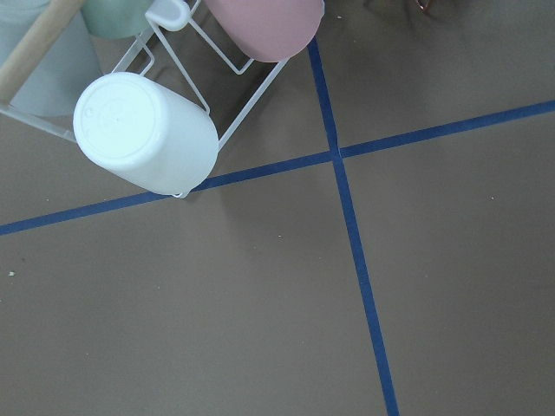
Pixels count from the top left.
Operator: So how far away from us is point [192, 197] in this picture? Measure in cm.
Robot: About 39.5 centimetres.
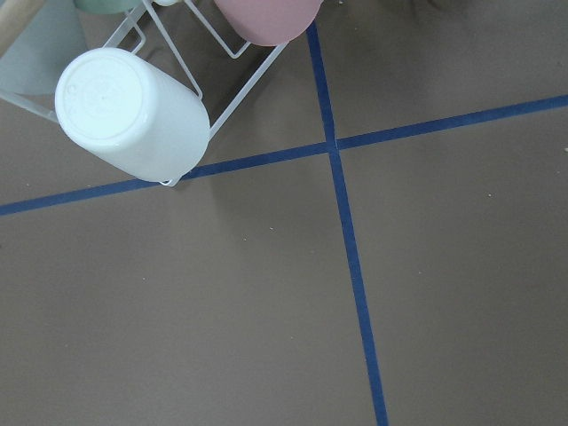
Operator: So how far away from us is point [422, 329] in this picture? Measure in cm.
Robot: About 36.5 centimetres.
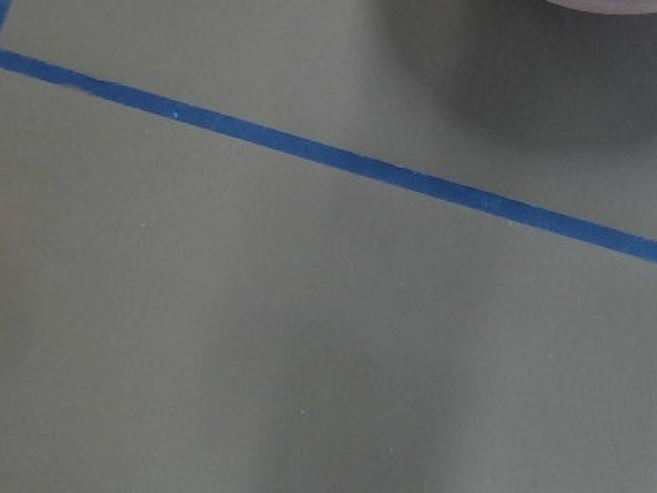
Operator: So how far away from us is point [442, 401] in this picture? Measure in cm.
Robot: About 36.0 centimetres.
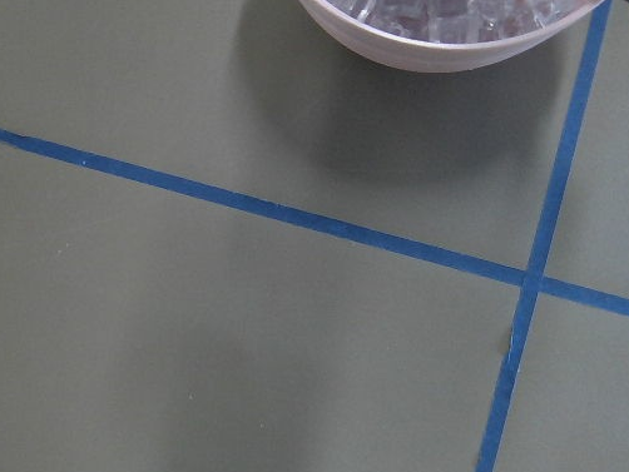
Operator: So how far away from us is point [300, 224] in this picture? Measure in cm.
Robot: About 36.1 centimetres.
